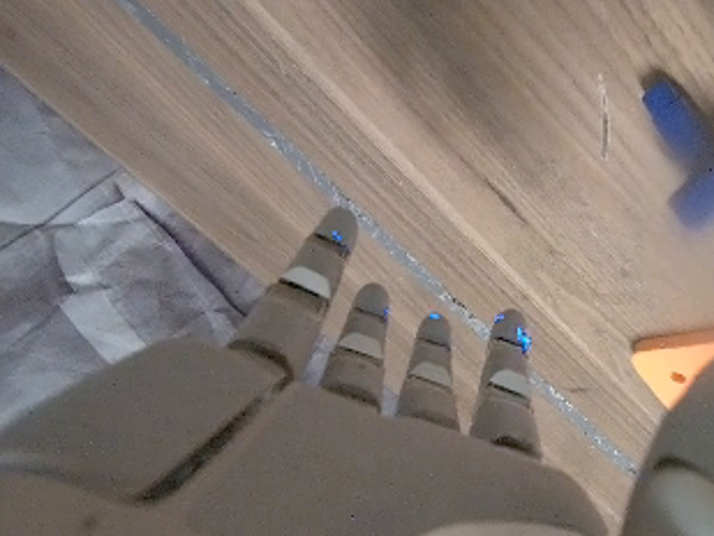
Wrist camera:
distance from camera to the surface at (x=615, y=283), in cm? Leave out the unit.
26.1
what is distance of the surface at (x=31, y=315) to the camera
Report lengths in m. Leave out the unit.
0.535
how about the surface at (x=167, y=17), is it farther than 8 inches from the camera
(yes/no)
yes
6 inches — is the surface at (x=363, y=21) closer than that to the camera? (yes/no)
no
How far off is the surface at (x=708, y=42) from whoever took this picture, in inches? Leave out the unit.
6.1
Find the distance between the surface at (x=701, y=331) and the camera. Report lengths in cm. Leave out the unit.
24.6
